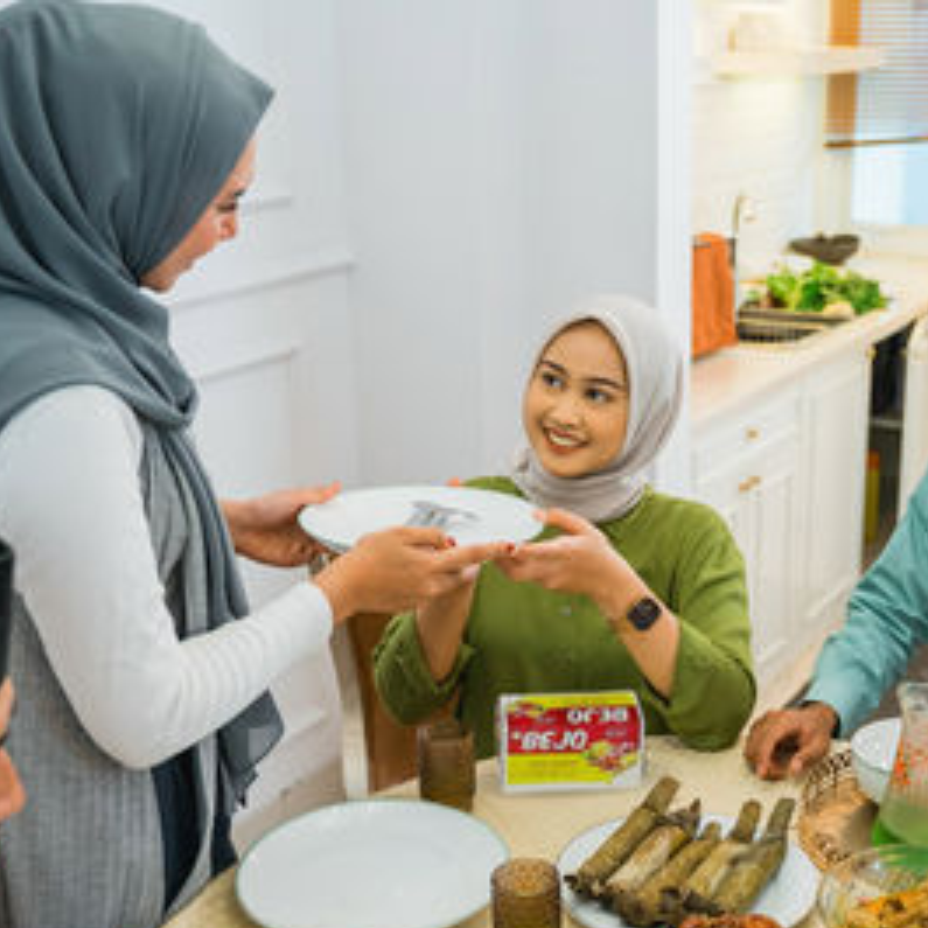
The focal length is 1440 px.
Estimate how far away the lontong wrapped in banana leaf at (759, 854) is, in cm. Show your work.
Opposite edges: (794, 800), (715, 912)
Physical span ≈ 13.9 cm
Span in pixels = √((794 - 715)² + (912 - 800)²) = 137 px
Distance from the camera = focal length · physical span / span in pixels = 1440 · 13.9 / 137 = 146.1 cm
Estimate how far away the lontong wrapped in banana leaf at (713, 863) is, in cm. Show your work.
Opposite edges: (763, 806), (664, 922)
Physical span ≈ 15.4 cm
Span in pixels = √((763 - 664)² + (922 - 806)²) = 153 px
Distance from the camera = focal length · physical span / span in pixels = 1440 · 15.4 / 153 = 144.9 cm
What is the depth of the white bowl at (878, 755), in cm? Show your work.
Opposite edges: (887, 717), (873, 803)
Physical span ≈ 9.8 cm
Span in pixels = √((887 - 873)² + (803 - 717)²) = 87 px
Distance from the camera = focal length · physical span / span in pixels = 1440 · 9.8 / 87 = 162.2 cm
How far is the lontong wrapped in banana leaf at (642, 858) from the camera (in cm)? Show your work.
Opposite edges: (604, 902), (700, 805)
Physical span ≈ 14.1 cm
Span in pixels = √((700 - 604)² + (902 - 805)²) = 136 px
Distance from the camera = focal length · physical span / span in pixels = 1440 · 14.1 / 136 = 149.3 cm
